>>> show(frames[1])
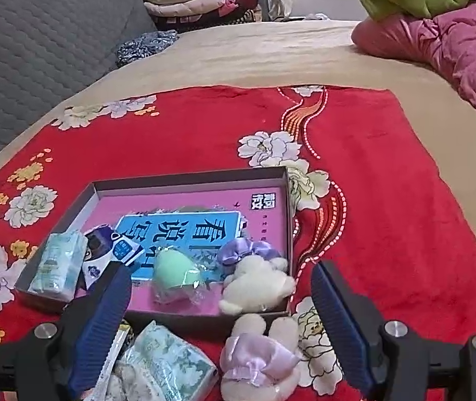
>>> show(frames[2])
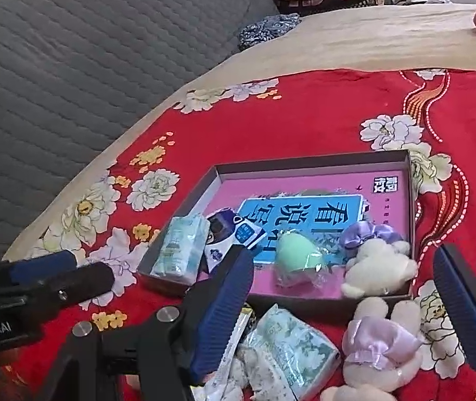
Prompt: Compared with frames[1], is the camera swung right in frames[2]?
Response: No

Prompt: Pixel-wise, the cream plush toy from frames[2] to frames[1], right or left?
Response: Left

